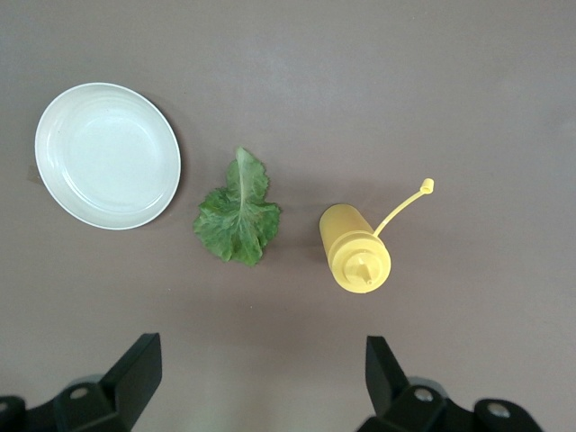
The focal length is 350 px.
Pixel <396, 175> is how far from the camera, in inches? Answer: 19.6
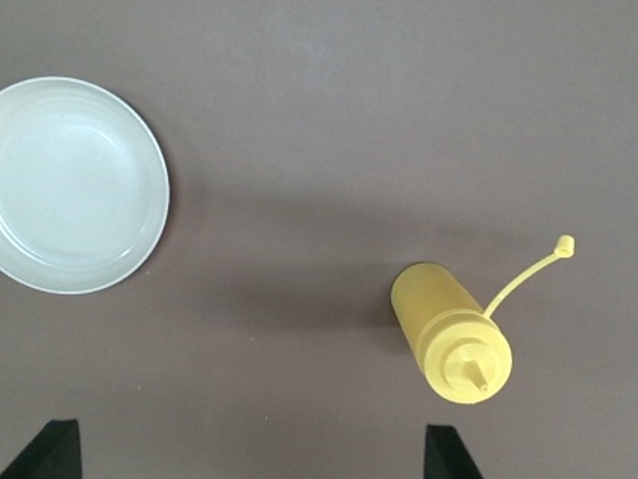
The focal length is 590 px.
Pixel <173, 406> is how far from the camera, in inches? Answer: 23.3
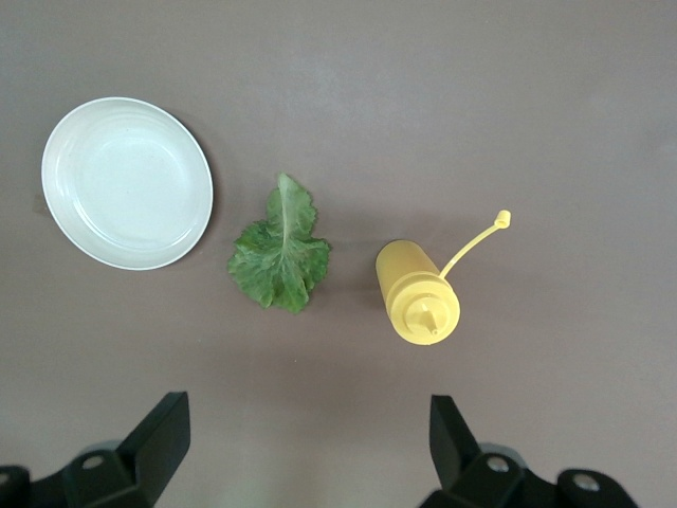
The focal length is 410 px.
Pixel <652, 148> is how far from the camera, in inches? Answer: 18.8
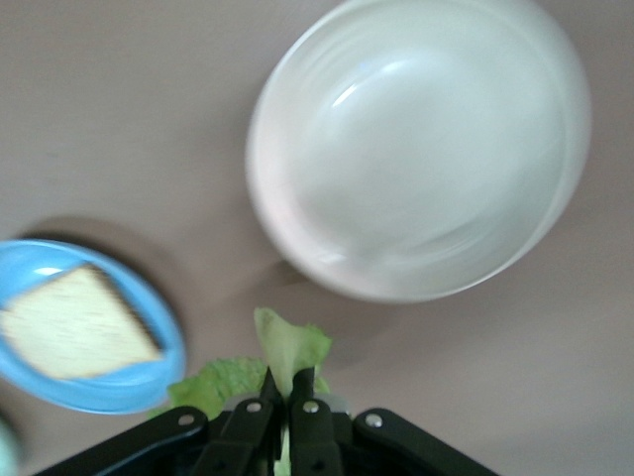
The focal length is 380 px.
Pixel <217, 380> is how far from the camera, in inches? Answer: 7.0
